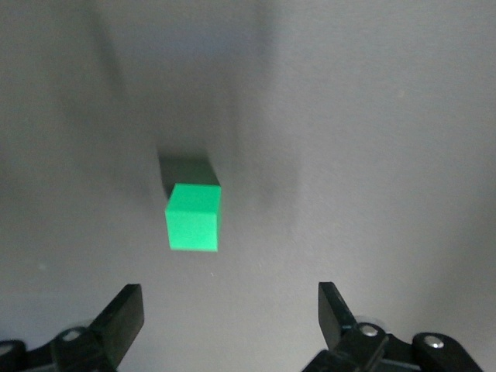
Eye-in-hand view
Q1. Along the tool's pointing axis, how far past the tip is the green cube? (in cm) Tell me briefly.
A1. The green cube is 3.9 centimeters ahead.

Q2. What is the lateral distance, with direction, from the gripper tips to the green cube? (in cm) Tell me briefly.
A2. 2.7 centimeters left.

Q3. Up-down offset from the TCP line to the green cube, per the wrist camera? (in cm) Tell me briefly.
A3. Move 4.1 centimeters up.

